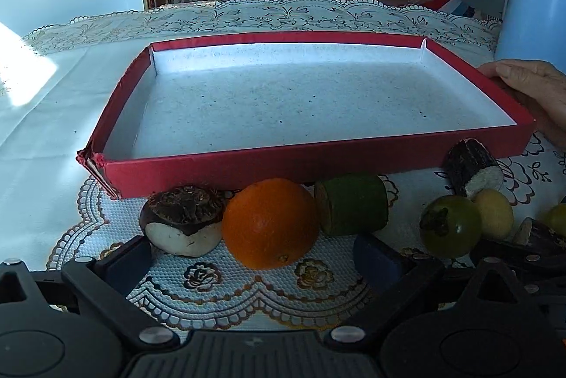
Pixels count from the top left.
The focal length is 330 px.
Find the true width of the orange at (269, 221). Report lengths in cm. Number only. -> 4.1
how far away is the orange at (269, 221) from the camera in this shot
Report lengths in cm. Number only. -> 12.5
